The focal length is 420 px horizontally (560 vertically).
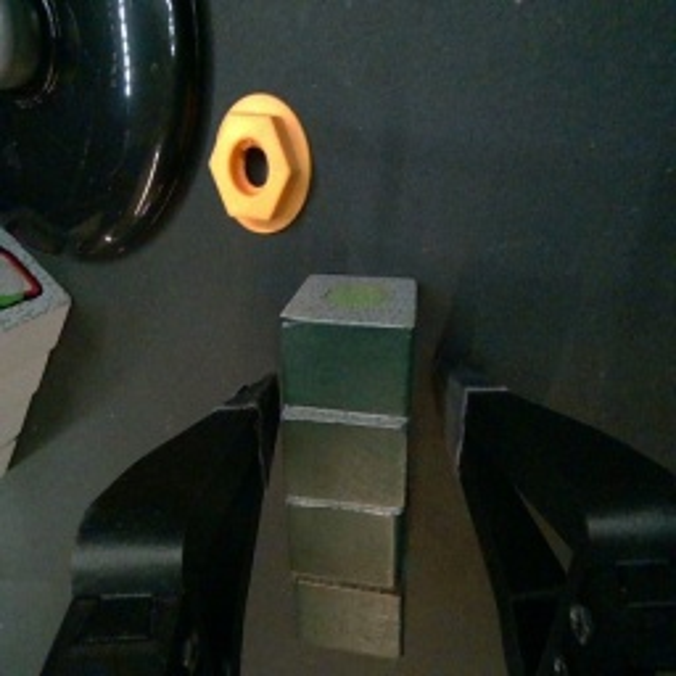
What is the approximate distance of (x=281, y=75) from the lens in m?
0.131

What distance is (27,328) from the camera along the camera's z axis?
150 mm

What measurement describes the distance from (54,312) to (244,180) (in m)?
0.089

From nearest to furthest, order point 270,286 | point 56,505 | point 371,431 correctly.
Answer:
1. point 371,431
2. point 270,286
3. point 56,505

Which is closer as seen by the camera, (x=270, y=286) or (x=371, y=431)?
(x=371, y=431)

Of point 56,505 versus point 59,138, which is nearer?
point 59,138

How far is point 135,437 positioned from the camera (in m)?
0.177

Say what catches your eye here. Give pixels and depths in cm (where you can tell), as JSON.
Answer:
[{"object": "orange ring", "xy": [260, 165]}, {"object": "sushi roll", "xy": [347, 450], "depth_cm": 11.3}]

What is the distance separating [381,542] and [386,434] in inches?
1.03

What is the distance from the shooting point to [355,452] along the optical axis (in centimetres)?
11.3

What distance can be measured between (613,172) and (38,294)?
197mm

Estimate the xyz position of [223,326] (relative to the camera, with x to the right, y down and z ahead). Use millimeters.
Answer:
(-44, -3, 155)

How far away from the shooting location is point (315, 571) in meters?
0.125

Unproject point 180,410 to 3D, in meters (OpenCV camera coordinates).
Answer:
(-0.065, 0.023, 0.169)

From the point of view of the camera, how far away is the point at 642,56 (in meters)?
0.110

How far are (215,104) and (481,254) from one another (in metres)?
0.094

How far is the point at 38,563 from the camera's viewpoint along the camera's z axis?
212mm

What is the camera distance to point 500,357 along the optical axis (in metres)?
0.136
